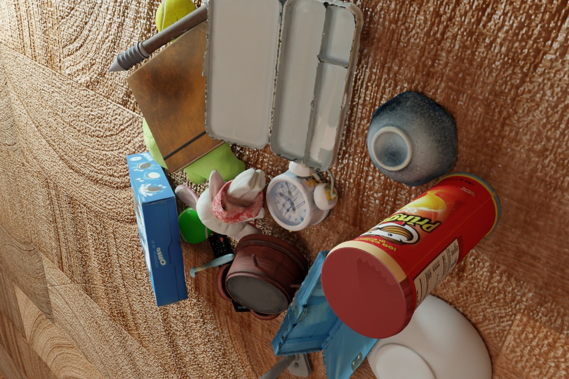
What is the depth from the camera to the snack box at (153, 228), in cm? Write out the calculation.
Opposite edges: (146, 152), (171, 303)
Actual span across the view ≈ 27.4 cm
Span in the image = √((171 - 146)² + (303 - 152)²) = 153 px
Focal length ≈ 480 px
Distance from the camera = focal length · actual span / span in the image = 480 · 27.4 / 153 = 86.0 cm
